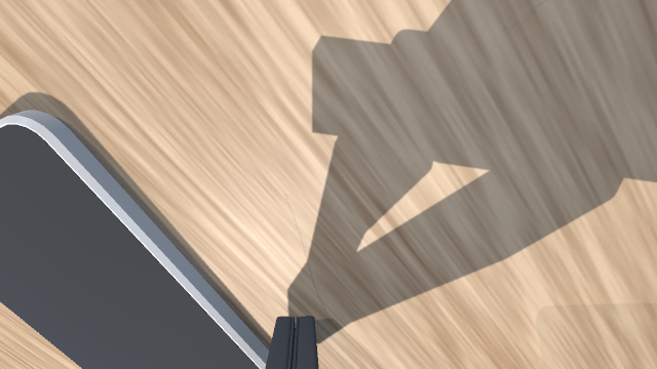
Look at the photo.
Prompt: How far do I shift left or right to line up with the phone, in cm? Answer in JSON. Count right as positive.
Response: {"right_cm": -6.1}

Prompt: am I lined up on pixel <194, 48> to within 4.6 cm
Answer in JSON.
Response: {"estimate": false}

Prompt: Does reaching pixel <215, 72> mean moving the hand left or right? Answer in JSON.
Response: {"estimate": "left"}

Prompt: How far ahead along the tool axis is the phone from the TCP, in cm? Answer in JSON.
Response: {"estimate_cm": 0.9}

